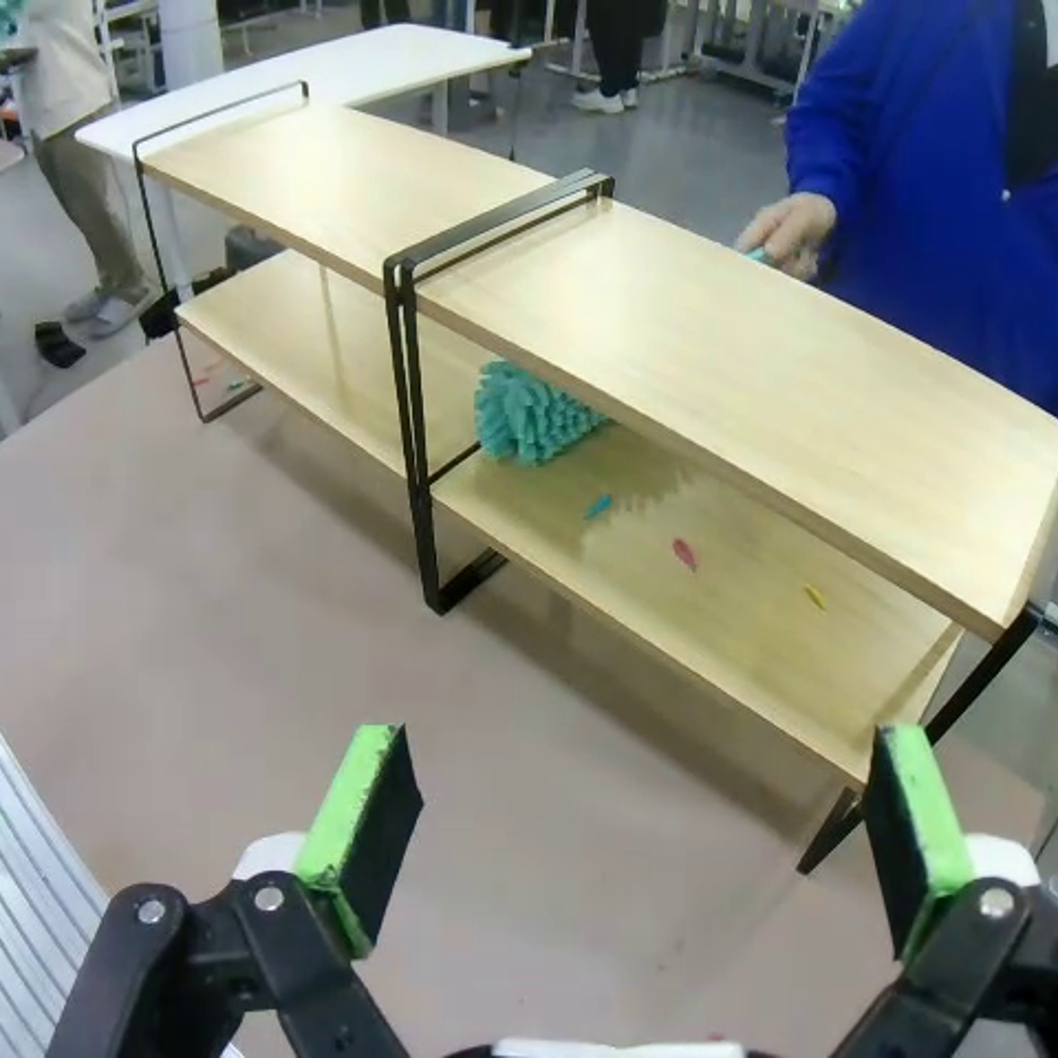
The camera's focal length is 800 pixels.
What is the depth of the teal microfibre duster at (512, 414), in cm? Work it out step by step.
True size ≈ 8.4 cm
Endpoints: (477, 395), (568, 446)
Size in the image = √((568 − 477)² + (446 − 395)²) = 104 px
Distance from the camera = focal length × true size ÷ size in the image = 800 × 8.4 ÷ 104 = 64.6 cm
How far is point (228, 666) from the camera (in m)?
0.662
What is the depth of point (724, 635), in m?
0.543
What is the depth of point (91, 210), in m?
1.792
